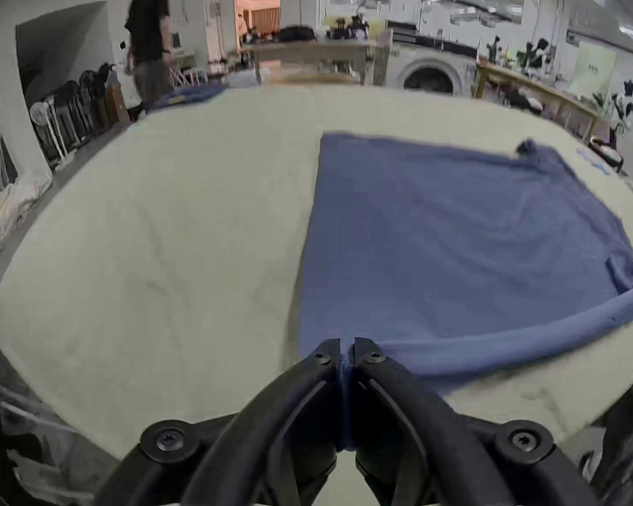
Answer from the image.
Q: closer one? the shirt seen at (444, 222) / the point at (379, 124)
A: The shirt seen at (444, 222).
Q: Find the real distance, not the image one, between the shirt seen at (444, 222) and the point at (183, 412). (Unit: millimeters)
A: About 333mm.
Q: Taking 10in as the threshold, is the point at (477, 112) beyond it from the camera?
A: Yes.
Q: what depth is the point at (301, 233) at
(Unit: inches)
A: About 10.6in.
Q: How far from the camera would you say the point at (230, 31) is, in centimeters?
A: About 405.0cm.
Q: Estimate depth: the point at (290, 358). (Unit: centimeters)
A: About 18.4cm.
